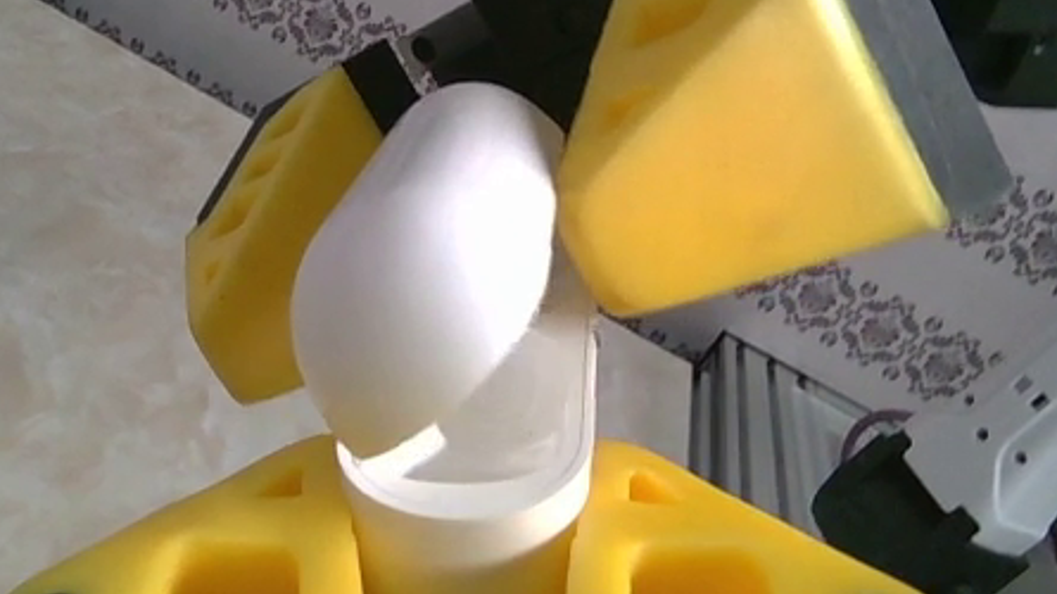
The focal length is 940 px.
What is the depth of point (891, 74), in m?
0.10
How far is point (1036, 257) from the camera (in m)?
0.72
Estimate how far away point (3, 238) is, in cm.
53.1
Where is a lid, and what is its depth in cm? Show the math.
Pixel: (423, 272)
Opposite edges: (340, 204), (522, 338)
Apparent size = sqrt((522 - 340)^2 + (338 - 204)^2) = 226 px
Real size: about 1.8 cm
Distance = focal length * real size / apparent size = 940 * 1.8 / 226 = 7.5 cm
